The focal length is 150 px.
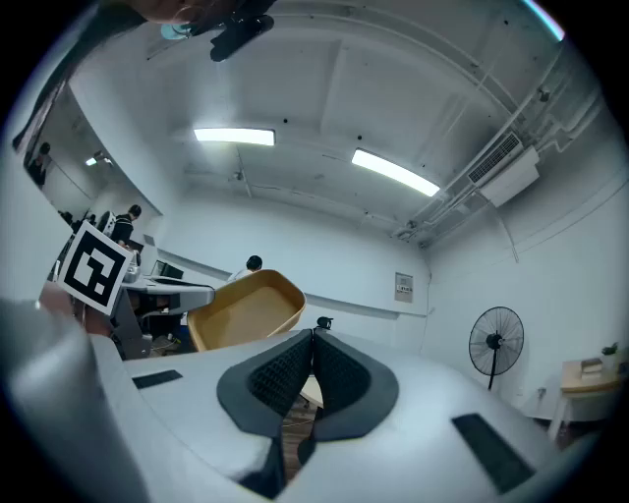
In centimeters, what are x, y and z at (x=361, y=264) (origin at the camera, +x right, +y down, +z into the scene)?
(88.0, 22.8, 272.9)

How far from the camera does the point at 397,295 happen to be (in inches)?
103.42

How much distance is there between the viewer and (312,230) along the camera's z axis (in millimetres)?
2826

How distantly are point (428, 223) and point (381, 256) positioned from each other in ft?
3.724

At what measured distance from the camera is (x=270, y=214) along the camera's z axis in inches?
111.00

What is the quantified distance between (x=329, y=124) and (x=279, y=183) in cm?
135.6

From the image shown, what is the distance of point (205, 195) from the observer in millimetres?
2792

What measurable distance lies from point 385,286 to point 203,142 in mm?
4354

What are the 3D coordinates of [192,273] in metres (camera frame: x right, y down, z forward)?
(-2.288, 0.390, 2.292)

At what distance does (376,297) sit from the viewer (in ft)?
8.371

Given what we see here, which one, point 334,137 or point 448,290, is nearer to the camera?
point 334,137

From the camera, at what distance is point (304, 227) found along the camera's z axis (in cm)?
282.5

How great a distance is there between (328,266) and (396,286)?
1.439 metres

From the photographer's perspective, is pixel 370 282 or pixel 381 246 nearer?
pixel 370 282

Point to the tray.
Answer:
(243, 309)

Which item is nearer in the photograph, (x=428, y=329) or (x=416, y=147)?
(x=416, y=147)

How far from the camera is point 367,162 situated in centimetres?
156.1

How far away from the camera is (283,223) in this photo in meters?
2.791
